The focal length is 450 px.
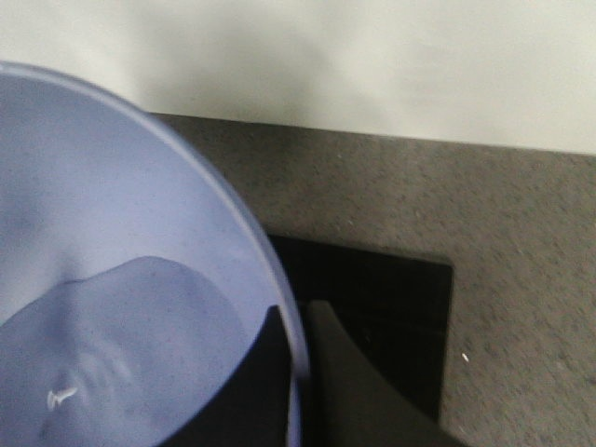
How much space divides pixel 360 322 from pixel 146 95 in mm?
267

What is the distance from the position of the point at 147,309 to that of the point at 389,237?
235mm

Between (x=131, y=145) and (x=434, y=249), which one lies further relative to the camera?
(x=434, y=249)

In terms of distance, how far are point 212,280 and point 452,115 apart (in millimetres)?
268

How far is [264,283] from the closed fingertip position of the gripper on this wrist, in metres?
0.030

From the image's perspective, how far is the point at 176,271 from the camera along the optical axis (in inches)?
6.17

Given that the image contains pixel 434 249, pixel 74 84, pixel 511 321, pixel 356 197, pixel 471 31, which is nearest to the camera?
pixel 74 84

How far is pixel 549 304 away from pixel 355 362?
0.285m

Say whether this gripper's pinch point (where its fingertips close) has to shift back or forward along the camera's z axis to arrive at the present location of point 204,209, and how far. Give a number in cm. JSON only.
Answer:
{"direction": "forward", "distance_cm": 2.5}

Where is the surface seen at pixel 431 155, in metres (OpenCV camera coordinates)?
(0.108, -0.048, 0.380)

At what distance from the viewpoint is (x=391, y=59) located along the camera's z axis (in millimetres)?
313

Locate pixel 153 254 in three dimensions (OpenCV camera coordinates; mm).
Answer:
(-51, 14, 157)

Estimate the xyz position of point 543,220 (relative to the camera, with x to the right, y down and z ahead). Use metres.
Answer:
(0.180, 0.005, 0.342)

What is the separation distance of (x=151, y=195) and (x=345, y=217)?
0.242m

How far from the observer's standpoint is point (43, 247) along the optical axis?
0.159m

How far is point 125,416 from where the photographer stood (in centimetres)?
15.2

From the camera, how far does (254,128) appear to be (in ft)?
1.391

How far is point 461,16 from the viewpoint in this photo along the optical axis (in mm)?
274

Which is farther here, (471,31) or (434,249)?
(434,249)

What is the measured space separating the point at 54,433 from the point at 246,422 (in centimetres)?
11.7

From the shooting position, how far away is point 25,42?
1.192ft

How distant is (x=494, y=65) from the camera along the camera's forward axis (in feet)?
0.995

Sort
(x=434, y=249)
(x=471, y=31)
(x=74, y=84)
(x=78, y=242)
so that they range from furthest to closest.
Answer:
(x=434, y=249) → (x=471, y=31) → (x=78, y=242) → (x=74, y=84)

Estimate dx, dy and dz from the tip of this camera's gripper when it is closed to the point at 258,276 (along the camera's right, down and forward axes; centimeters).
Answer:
(-1.4, -1.2, 2.7)

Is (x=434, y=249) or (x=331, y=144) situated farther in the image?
(x=331, y=144)

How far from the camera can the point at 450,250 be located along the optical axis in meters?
0.345

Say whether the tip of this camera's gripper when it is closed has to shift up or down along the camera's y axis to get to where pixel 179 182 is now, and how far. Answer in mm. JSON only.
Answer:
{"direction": "up", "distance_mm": 41}
